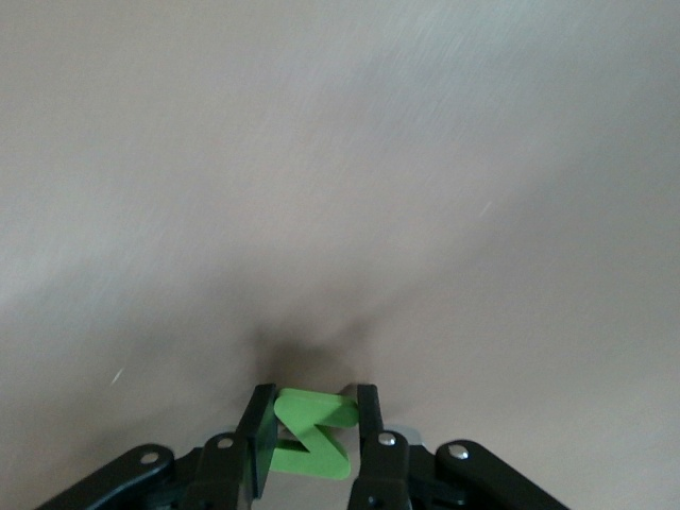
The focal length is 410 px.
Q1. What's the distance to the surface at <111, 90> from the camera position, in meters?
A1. 0.143 meters.

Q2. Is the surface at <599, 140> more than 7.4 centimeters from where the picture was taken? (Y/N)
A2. Y.

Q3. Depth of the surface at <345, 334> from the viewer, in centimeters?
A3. 16.0 centimeters.

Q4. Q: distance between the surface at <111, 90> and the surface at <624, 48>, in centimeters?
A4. 18.6 centimeters.

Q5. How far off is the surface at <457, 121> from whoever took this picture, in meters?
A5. 0.151 meters.

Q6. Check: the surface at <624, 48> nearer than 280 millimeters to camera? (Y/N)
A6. Y.

